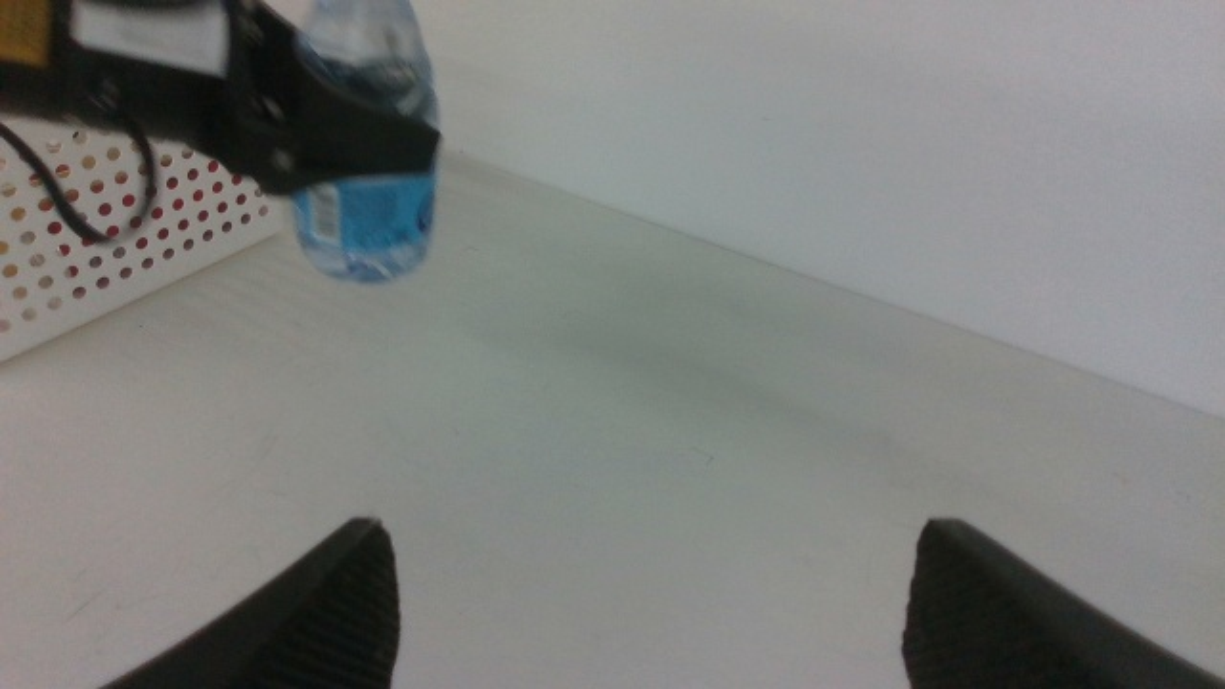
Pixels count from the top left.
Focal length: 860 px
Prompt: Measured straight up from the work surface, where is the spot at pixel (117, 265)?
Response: 3.9 cm.

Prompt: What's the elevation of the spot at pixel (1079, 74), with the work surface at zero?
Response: 18.3 cm.

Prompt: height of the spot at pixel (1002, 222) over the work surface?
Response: 8.1 cm.

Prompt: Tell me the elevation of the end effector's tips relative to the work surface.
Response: 25.9 cm.

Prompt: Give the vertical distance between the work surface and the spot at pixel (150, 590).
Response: 0.0 cm.

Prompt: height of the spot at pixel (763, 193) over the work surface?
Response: 5.0 cm.

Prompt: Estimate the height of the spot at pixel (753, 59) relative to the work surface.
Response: 14.7 cm.

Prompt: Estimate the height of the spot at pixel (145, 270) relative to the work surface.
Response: 2.5 cm.

